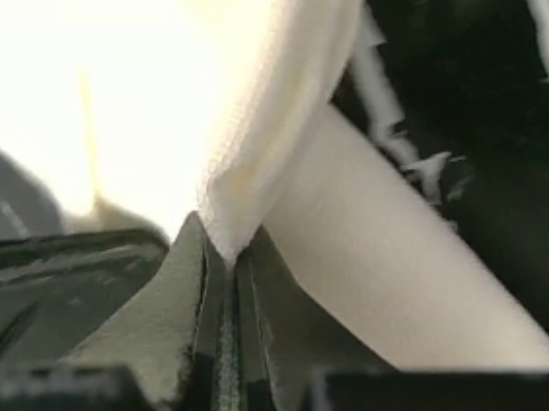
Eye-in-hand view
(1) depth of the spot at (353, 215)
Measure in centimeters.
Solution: approx. 15.5 cm
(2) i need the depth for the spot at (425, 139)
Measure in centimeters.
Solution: approx. 14.8 cm
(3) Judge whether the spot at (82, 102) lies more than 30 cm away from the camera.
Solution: no
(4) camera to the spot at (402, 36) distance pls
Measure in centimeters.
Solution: approx. 13.8 cm
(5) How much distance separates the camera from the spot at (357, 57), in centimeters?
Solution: approx. 14.5 cm
